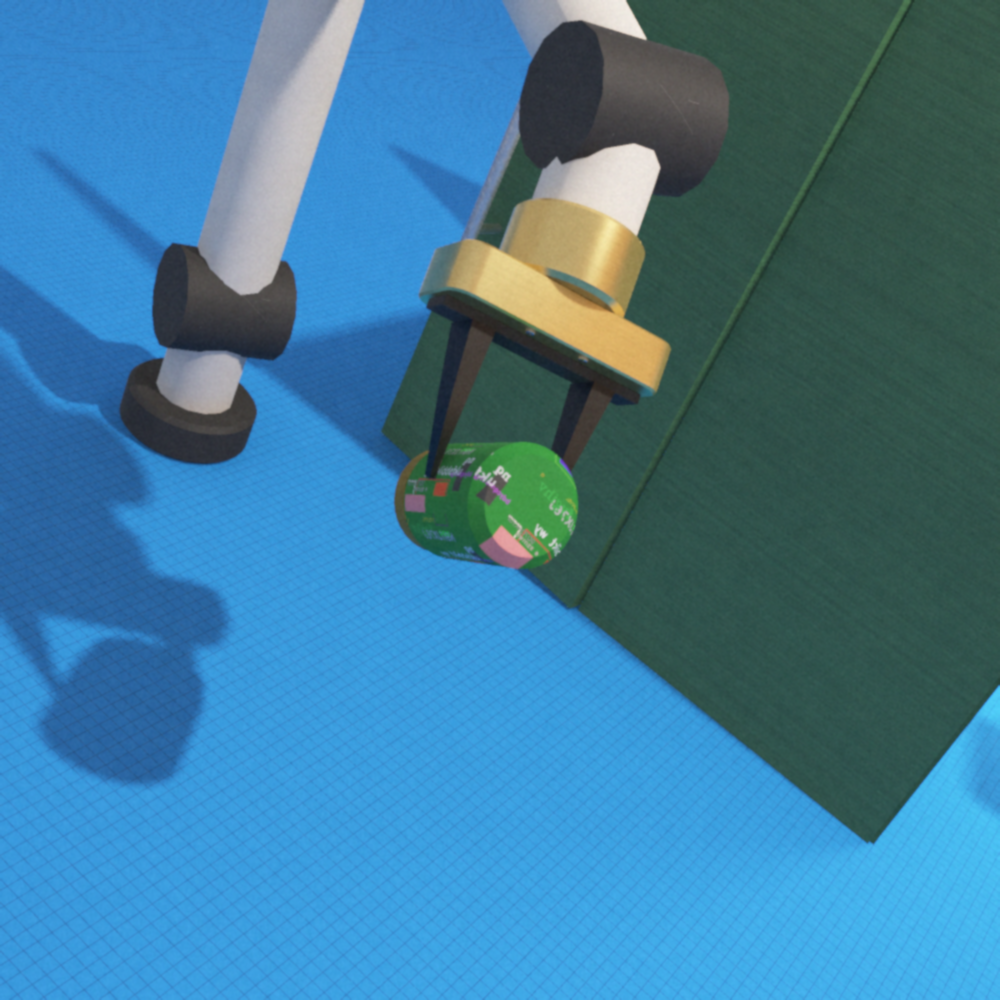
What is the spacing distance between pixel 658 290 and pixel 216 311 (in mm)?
317

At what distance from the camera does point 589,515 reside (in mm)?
1060

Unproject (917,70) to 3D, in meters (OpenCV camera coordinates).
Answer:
(0.258, -0.265, 0.850)

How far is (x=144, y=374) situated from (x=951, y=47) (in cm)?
61.8

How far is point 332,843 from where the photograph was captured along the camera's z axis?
0.80m

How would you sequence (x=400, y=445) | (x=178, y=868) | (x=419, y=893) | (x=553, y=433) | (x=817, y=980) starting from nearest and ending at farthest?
(x=178, y=868) < (x=419, y=893) < (x=817, y=980) < (x=553, y=433) < (x=400, y=445)

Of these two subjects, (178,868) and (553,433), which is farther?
(553,433)

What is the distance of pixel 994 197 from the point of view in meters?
0.84

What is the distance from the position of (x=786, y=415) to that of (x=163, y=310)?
458 mm

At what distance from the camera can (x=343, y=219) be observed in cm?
153.6

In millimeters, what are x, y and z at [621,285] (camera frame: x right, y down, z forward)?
(62, -110, 705)

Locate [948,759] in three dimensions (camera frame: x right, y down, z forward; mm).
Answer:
(369, 214, 1133)

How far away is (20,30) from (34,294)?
0.61 m

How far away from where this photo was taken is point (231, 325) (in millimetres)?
996

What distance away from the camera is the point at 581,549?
107.1cm

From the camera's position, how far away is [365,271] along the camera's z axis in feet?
4.76

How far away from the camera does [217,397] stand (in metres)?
1.04

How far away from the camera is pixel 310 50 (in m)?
0.91

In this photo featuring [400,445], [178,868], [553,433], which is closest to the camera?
[178,868]

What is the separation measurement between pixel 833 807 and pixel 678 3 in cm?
58.1

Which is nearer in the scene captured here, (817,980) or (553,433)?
(817,980)

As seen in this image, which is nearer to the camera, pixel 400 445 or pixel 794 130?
pixel 794 130

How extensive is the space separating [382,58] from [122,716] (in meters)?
1.49
